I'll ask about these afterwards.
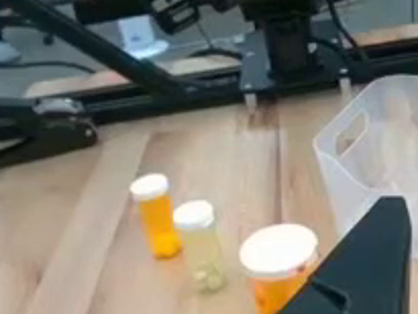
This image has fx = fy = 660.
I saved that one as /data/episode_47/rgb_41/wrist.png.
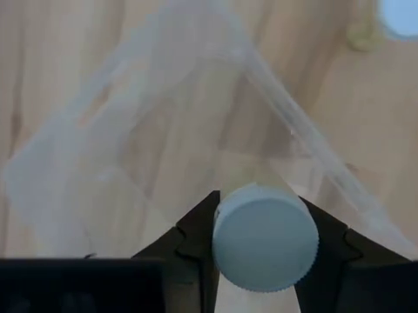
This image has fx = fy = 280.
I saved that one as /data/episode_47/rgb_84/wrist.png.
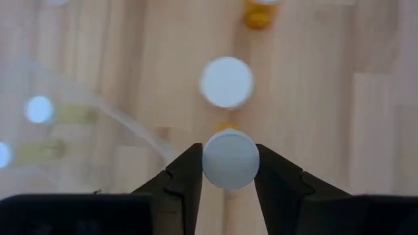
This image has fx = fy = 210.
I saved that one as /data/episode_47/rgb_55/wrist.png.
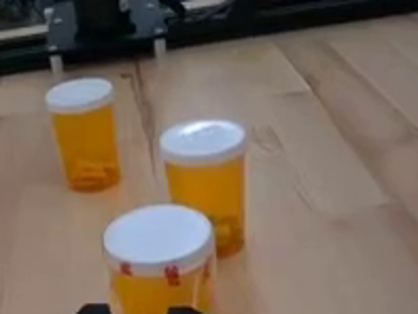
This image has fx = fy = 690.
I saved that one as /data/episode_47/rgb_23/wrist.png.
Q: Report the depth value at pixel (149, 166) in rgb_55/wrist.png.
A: Estimated at 25.6 cm.
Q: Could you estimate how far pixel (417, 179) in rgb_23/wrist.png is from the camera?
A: Somewhere near 45.2 cm.
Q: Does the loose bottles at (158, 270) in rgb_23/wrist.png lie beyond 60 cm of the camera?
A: no
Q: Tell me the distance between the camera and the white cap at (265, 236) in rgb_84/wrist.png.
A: About 6.9 cm from the camera.
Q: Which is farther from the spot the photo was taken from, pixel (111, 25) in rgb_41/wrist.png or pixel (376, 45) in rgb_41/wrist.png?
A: That would be pixel (111, 25) in rgb_41/wrist.png.
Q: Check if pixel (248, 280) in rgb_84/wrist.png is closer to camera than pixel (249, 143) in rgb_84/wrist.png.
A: yes
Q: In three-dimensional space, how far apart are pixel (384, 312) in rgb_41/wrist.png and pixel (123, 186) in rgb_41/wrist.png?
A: That's roughly 57.7 cm.
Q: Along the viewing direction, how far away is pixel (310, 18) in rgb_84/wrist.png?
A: That's 17.5 cm.
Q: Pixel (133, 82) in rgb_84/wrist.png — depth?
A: Its depth is about 20.1 cm.
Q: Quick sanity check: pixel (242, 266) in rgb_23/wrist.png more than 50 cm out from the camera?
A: no
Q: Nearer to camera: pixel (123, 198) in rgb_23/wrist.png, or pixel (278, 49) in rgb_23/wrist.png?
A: Pixel (123, 198) in rgb_23/wrist.png is closer.
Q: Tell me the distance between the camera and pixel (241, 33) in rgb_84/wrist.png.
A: Maybe 18.3 cm.
